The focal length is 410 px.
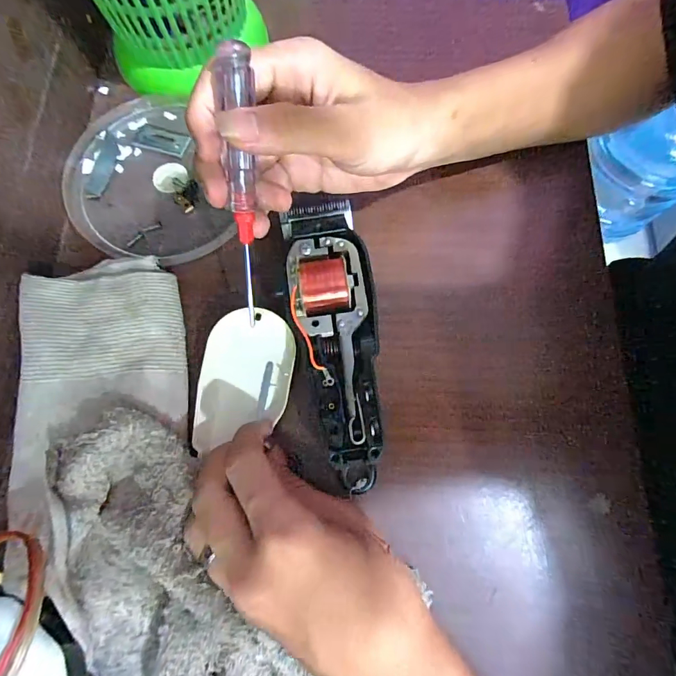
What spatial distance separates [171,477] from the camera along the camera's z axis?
208 mm

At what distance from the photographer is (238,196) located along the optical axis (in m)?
0.196

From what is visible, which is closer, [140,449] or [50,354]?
[140,449]

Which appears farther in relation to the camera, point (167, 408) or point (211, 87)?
point (167, 408)

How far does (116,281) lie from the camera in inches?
9.74

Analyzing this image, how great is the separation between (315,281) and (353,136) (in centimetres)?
8.3

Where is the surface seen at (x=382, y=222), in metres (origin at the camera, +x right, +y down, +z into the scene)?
(0.031, -0.080, 0.282)

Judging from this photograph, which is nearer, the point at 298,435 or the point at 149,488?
the point at 149,488

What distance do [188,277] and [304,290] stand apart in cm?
8.8

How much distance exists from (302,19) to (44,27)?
7.64 inches

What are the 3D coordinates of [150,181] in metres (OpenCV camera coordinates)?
(-0.136, -0.113, 0.294)

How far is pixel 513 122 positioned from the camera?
0.809 feet

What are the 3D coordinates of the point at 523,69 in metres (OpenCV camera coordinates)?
(0.109, -0.158, 0.239)

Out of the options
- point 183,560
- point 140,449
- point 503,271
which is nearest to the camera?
point 183,560

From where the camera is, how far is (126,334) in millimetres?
242

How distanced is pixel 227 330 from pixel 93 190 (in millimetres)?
150

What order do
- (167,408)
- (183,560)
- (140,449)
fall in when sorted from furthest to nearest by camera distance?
(167,408)
(140,449)
(183,560)

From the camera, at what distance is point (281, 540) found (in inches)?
6.38

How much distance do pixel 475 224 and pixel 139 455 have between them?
255 millimetres

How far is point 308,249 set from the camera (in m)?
0.241

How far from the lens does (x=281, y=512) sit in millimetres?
170

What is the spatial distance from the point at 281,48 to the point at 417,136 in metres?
0.077

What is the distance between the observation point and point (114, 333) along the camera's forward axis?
9.53 inches
